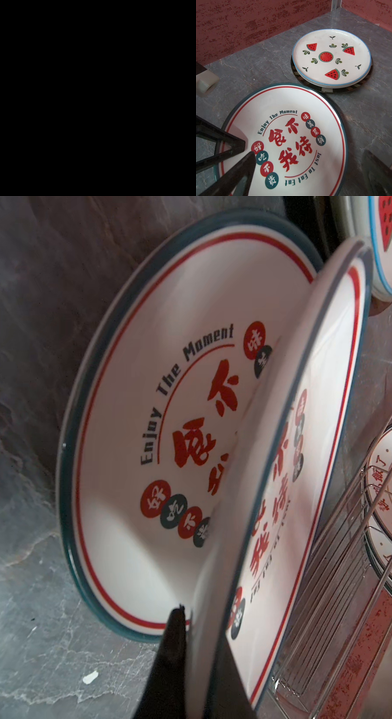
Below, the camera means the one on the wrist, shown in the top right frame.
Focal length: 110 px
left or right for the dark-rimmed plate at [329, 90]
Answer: right
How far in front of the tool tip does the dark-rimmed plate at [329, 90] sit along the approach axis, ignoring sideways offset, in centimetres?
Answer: 17.0 cm
